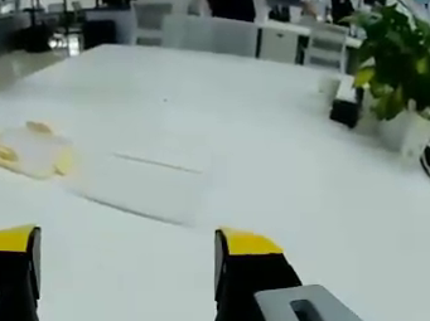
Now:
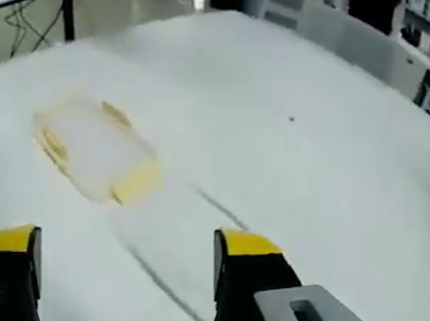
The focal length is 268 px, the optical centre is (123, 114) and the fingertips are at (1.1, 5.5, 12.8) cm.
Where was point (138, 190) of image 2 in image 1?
[73, 163]
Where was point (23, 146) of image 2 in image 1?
out of view
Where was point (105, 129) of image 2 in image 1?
[36, 136]
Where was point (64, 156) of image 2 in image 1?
[14, 158]
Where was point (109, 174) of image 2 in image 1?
[49, 160]
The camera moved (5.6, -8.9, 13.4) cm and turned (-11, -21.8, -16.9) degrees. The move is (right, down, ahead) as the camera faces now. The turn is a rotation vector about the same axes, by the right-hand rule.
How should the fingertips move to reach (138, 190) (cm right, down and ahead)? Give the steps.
Same point in image 1: (73, 163)
Lens distortion: small
Without the rotation = (73, 163) rotated by (11, 21.8, 16.9) degrees = (171, 110)
Disparity in y = 110 − 190 = -80 px
Pixels from centre = 110 − 114 = -4 px
Depth = (focal length × move down − pixels from centre × move ahead) ÷ disparity = (268 × (-8.9) − (-4) × 13.4) ÷ (-80) = (-2385.2 − (-53.6)) ÷ (-80) = -2331.6 ÷ (-80) = 29.1 cm
Right of the camera ≈ 1.7 cm
Down from the camera ≈ 8.6 cm
Offset = (right, down, depth) − fingertips = (1.7, 8.6, 29.1) − (1.1, 5.5, 12.8) = (0.6, 3.1, 16.3) cm
If I closed now, would that point be between the fingertips? no
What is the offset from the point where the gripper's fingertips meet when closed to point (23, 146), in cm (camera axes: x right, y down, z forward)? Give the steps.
Same point in image 1: out of view, so can't triangulate
Depth ≈ 33.8 cm
Right of the camera ≈ -13.3 cm
Down from the camera ≈ 4.4 cm
Offset = (right, down, depth) − fingertips = (-13.3, 4.4, 33.8) − (1.1, 5.5, 12.8) = (-14.4, -1.1, 21.0) cm
If I closed now, would that point be between the fingertips? no
